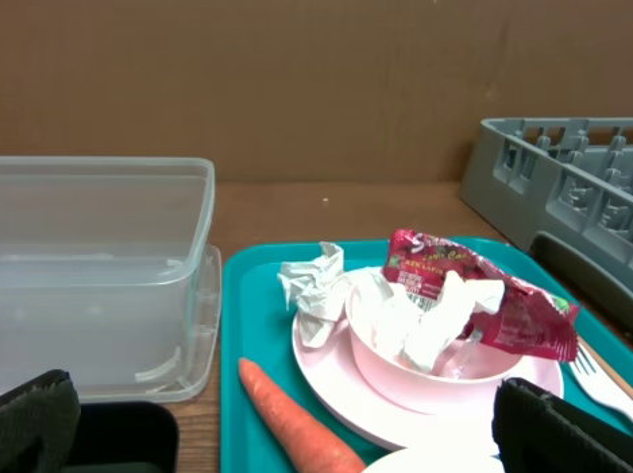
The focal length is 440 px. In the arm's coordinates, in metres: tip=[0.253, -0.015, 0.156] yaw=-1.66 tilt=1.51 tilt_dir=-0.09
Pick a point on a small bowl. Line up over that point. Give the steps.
Small bowl: at (431, 394)
Spot straight below the gripper: below the image
Gap right in the image ≈ 0.089 m
Gap up in the image ≈ 0.108 m
Image right, in the arm's axes = (cos(yaw), sin(yaw)) = (cos(-1.66), sin(-1.66)) = (-0.089, -0.996)
Image up, in the arm's axes = (-sin(yaw), cos(yaw)) = (0.996, -0.089)
Move = gap right * image right + gap up * image up = 0.089 * (-0.089, -0.996) + 0.108 * (0.996, -0.089) = (0.100, -0.098) m
Target = tip + move = (0.253, -0.015) + (0.100, -0.098) = (0.353, -0.113) m
Distance to move = sqrt(0.100^2 + (-0.098)^2) = 0.140 m
Lined up before the move (within 0.02 m)? 0.140 >= 0.02, so no
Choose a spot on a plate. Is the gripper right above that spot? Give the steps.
Plate: at (392, 426)
Spot straight below the gripper: below the image
Gap right in the image ≈ 0.069 m
Gap up in the image ≈ 0.102 m
Image right, in the arm's axes = (cos(yaw), sin(yaw)) = (cos(-1.66), sin(-1.66)) = (-0.089, -0.996)
Image up, in the arm's axes = (-sin(yaw), cos(yaw)) = (0.996, -0.089)
Move = gap right * image right + gap up * image up = 0.069 * (-0.089, -0.996) + 0.102 * (0.996, -0.089) = (0.095, -0.078) m
Target = tip + move = (0.253, -0.015) + (0.095, -0.078) = (0.348, -0.093) m
Distance to move = sqrt(0.095^2 + (-0.078)^2) = 0.123 m
Lined up (within 0.02 m)? 0.123 >= 0.02, so no
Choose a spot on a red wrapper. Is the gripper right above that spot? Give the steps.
Red wrapper: at (531, 328)
Spot straight below the gripper: below the image
Gap right in the image ≈ 0.153 m
Gap up in the image ≈ 0.138 m
Image right, in the arm's axes = (cos(yaw), sin(yaw)) = (cos(-1.66), sin(-1.66)) = (-0.089, -0.996)
Image up, in the arm's axes = (-sin(yaw), cos(yaw)) = (0.996, -0.089)
Move = gap right * image right + gap up * image up = 0.153 * (-0.089, -0.996) + 0.138 * (0.996, -0.089) = (0.124, -0.165) m
Target = tip + move = (0.253, -0.015) + (0.124, -0.165) = (0.377, -0.180) m
Distance to move = sqrt(0.124^2 + (-0.165)^2) = 0.206 m
Lined up (within 0.02 m)? 0.206 >= 0.02, so no
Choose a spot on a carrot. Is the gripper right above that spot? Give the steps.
Carrot: at (327, 461)
Spot straight below the gripper: below the image
Gap right in the image ≈ 0.028 m
Gap up in the image ≈ 0.075 m
Image right, in the arm's axes = (cos(yaw), sin(yaw)) = (cos(-1.66), sin(-1.66)) = (-0.089, -0.996)
Image up, in the arm's axes = (-sin(yaw), cos(yaw)) = (0.996, -0.089)
Move = gap right * image right + gap up * image up = 0.028 * (-0.089, -0.996) + 0.075 * (0.996, -0.089) = (0.072, -0.035) m
Target = tip + move = (0.253, -0.015) + (0.072, -0.035) = (0.325, -0.050) m
Distance to move = sqrt(0.072^2 + (-0.035)^2) = 0.080 m
Lined up (within 0.02 m)? 0.080 >= 0.02, so no
